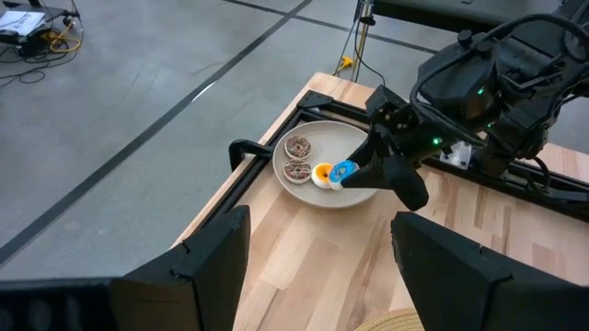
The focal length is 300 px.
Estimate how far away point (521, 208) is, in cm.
49.9
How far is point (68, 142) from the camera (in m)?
1.72
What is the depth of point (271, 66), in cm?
230.2
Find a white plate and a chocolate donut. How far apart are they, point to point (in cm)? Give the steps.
White plate: pixel (336, 138), depth ≈ 57.6 cm
Chocolate donut: pixel (297, 145), depth ≈ 54.8 cm
Gap across the image ≈ 7.6 cm
Depth gap = 57.6 - 54.8 = 2.8 cm
Straight-line distance = sqrt(gap across the image^2 + depth gap^2) = sqrt(7.6^2 + 2.8^2) = 8.1 cm
